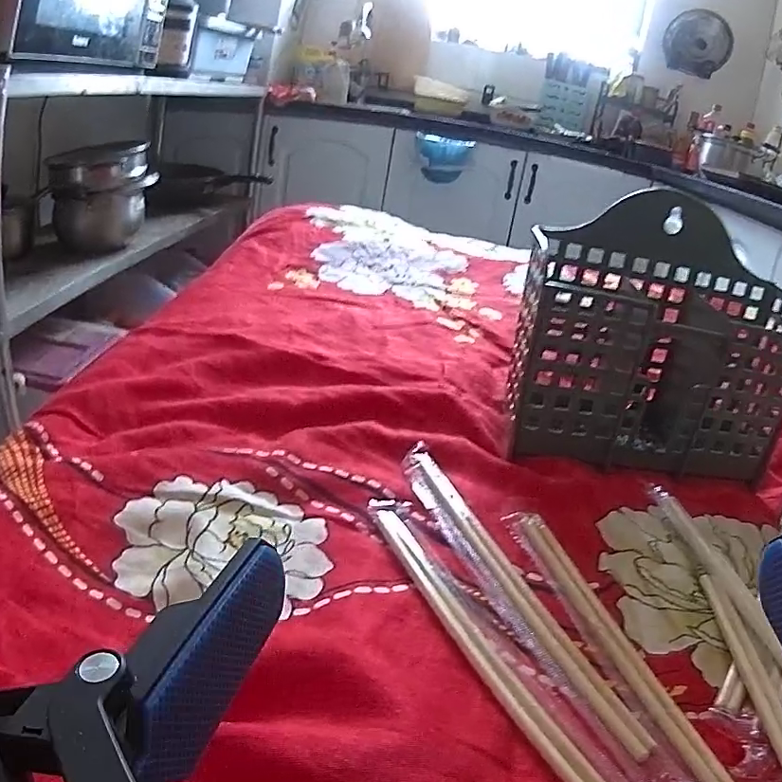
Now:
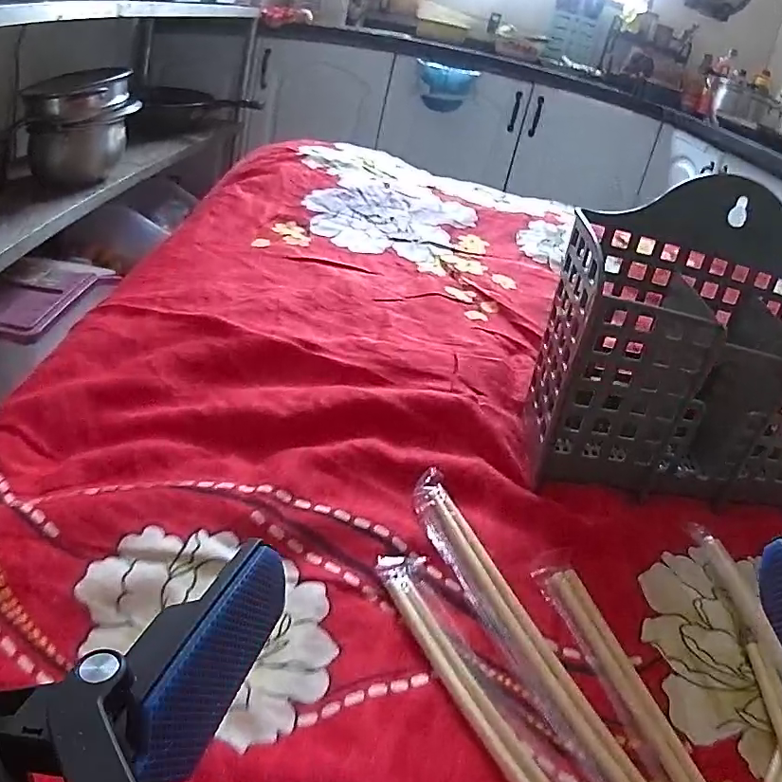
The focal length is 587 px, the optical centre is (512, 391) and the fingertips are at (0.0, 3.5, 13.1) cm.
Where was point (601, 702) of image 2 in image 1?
[560, 614]
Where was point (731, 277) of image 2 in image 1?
[674, 278]
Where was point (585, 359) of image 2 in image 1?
[539, 341]
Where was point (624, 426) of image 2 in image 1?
[581, 401]
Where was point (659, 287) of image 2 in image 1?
[610, 291]
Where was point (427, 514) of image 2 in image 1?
[414, 474]
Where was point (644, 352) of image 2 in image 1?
[589, 332]
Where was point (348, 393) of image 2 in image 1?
[350, 389]
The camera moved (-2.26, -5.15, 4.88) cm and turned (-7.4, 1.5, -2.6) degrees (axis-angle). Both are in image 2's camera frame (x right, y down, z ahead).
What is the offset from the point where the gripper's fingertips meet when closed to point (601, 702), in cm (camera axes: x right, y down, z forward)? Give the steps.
In image 1: (560, 614)
Lens distortion: too large to triangulate
Estimated depth ≈ 19.2 cm
Right of the camera ≈ 3.3 cm
Down from the camera ≈ 11.5 cm
From the fingertips = (right, down, depth) − fingertips = (3.3, 11.5, 19.2) − (0.0, 3.5, 13.1) = (3.3, 8.0, 6.1) cm
Between the fingers? no
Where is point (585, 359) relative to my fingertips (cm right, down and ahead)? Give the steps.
In image 1: (539, 341)
Lens distortion: small
Without the rotation = (539, 341) rotated by (7.4, -1.5, 2.6) degrees = (528, 264)
Parallax in y = 264 − 359 = -95 px
Pixels from centre = 264 − 391 = -127 px
Depth = (focal length × move down − pixels from centre × move ahead) ÷ parallax = (587 × (-5.15) − (-127) × 4.88) ÷ (-95) = (-3023.05 − (-619.76)) ÷ (-95) = -2403.29 ÷ (-95) = 25.3 cm
Right of the camera = (x − centre x) × depth ÷ focal length = (585 − 512) × 25.3 ÷ 587 = 3.1 cm
Down from the camera = (y − centre y) × depth ÷ focal length = (359 − 391) × 25.3 ÷ 587 = -1.4 cm
From the fingertips = (right, down, depth) − fingertips = (3.1, -1.4, 25.3) − (0.0, 3.5, 13.1) = (3.1, -4.9, 12.2) cm
Between the fingers? no
